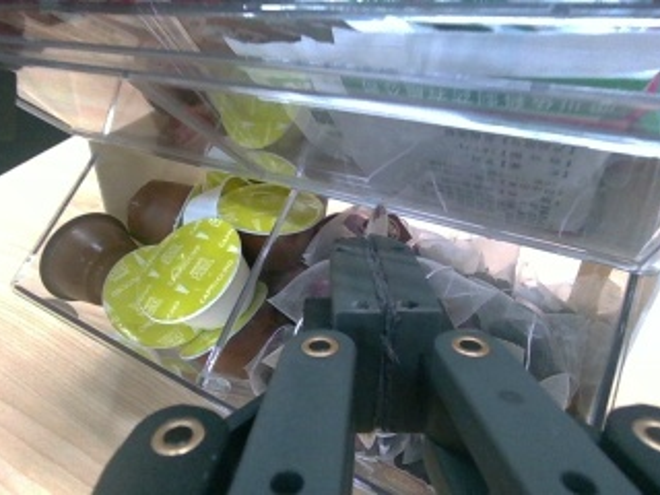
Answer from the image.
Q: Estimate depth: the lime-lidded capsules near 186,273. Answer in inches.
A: 7.7 inches
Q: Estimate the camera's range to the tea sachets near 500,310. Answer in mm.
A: 178 millimetres
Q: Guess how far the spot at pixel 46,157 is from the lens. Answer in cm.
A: 52.2 centimetres
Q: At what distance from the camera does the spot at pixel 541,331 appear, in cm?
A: 17.2 centimetres
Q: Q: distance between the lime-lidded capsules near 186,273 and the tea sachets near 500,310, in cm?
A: 13.2 centimetres
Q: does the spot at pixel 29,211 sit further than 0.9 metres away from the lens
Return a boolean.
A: false
